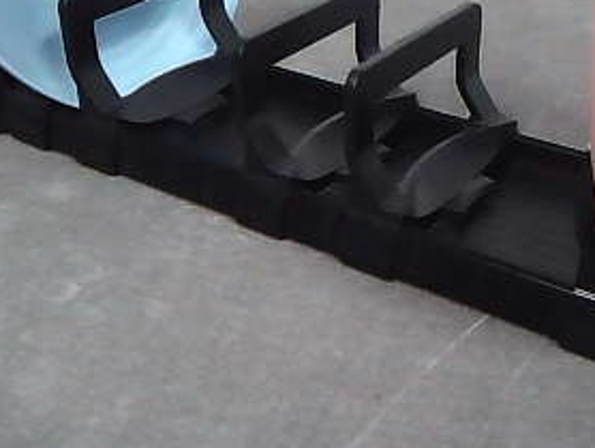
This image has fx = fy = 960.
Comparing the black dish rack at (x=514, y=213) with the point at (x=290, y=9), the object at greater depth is the point at (x=290, y=9).
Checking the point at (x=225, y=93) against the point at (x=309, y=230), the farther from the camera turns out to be the point at (x=225, y=93).
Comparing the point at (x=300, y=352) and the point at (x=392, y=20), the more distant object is the point at (x=392, y=20).
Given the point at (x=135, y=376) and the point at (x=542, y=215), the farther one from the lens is the point at (x=542, y=215).
